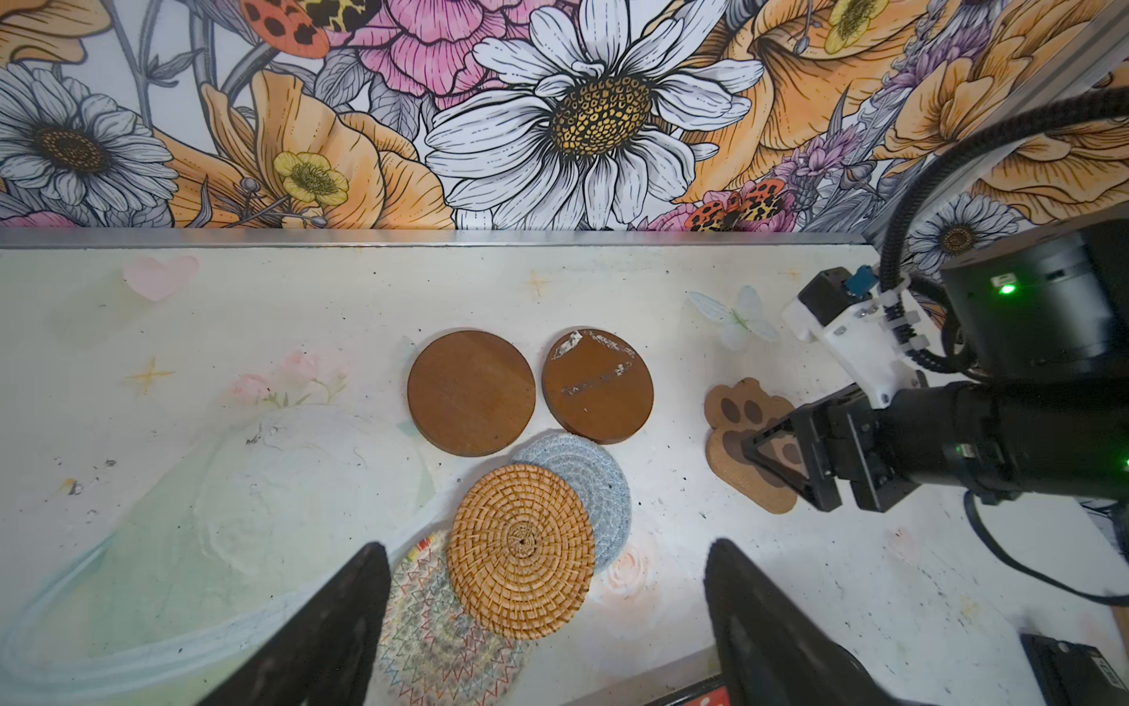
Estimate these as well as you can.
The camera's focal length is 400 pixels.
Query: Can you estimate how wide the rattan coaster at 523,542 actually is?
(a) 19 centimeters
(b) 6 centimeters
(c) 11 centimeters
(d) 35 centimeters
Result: c
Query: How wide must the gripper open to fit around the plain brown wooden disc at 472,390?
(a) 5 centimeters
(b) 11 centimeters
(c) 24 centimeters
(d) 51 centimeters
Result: b
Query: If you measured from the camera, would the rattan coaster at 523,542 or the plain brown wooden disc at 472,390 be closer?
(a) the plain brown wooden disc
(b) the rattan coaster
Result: b
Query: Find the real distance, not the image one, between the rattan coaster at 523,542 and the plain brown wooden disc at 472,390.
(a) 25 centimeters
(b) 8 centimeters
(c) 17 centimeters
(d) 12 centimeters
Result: d
